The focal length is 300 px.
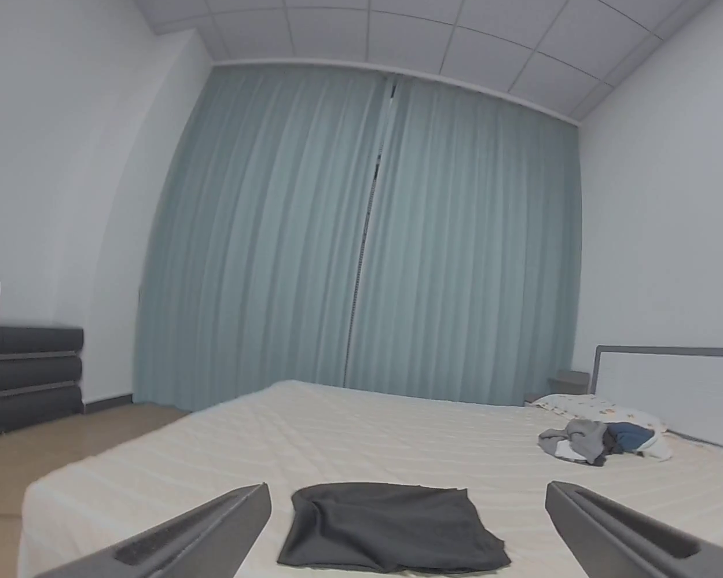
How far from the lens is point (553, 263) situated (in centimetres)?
199.5

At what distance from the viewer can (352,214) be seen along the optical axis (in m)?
2.079

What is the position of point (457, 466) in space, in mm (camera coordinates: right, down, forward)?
(234, 440, 635)

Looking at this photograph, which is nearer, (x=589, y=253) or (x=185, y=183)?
(x=589, y=253)

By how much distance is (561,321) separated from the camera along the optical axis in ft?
6.334

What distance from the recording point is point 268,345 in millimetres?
1957

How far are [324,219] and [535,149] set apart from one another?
1.787 m

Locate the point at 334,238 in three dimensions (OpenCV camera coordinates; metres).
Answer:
(-0.182, -0.345, 2.057)

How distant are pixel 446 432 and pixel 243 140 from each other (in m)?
2.410

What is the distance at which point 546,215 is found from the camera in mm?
2054

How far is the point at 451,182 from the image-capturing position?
2.103 meters

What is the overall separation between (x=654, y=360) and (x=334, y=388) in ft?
5.895

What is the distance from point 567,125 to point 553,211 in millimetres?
971

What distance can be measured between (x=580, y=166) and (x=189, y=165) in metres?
3.177

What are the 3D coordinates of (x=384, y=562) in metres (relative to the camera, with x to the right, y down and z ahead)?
(0.017, 0.336, 0.276)

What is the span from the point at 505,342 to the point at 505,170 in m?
1.320

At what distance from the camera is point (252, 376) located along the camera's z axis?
192.7 cm

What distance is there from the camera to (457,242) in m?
2.027

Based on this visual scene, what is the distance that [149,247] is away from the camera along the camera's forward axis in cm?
208.6

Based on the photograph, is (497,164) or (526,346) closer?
(526,346)

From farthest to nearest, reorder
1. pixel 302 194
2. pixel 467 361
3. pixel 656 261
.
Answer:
pixel 302 194
pixel 467 361
pixel 656 261

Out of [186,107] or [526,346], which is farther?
[186,107]

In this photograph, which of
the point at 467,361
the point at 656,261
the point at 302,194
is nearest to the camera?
the point at 656,261
